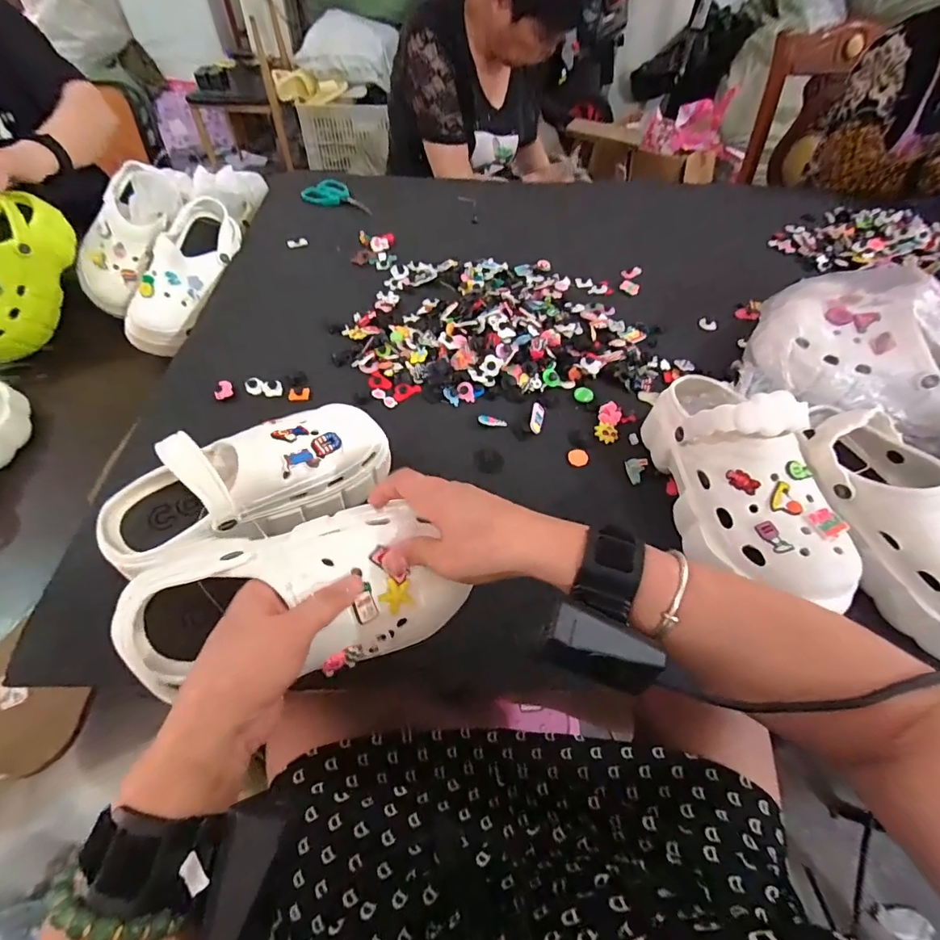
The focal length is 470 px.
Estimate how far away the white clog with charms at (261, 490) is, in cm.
40.7
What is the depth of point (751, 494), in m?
0.39
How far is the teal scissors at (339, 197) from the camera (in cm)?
87.7
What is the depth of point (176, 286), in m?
0.69
